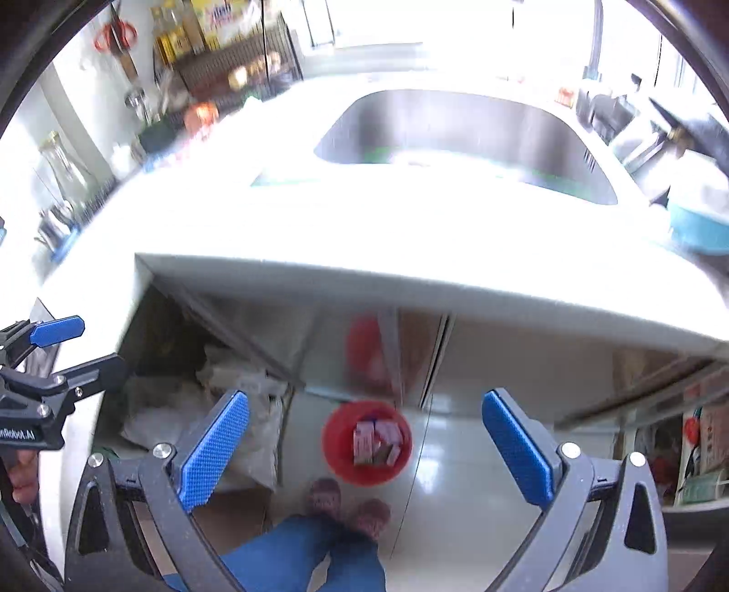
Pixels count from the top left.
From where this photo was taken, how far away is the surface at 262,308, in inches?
13.6 inches

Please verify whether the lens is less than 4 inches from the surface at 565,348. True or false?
false

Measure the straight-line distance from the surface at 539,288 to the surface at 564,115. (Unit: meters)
0.424 meters

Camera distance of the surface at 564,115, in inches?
11.9 inches

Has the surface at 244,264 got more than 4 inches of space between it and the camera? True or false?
true

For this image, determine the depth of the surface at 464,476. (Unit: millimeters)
708 millimeters

